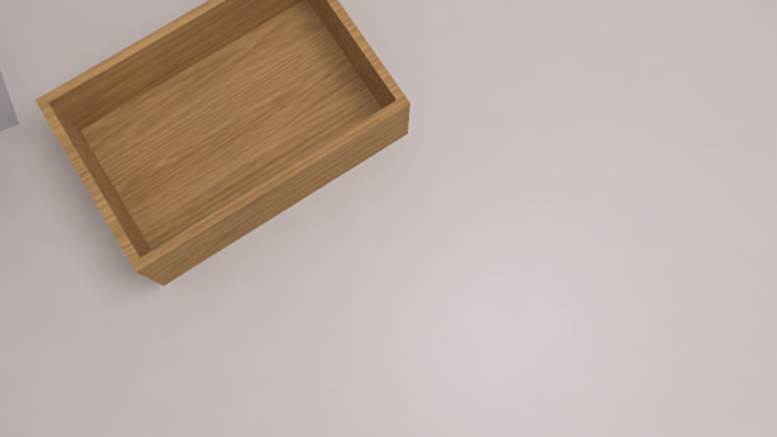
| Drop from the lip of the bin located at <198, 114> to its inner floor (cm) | 4.3 |
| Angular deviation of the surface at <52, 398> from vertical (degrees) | 90 |
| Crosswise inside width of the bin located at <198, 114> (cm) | 9.8 |
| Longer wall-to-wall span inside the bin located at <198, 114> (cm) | 15.3 |
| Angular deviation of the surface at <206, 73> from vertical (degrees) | 90 |
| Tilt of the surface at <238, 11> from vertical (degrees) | 0 |
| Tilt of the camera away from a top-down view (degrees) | 13 |
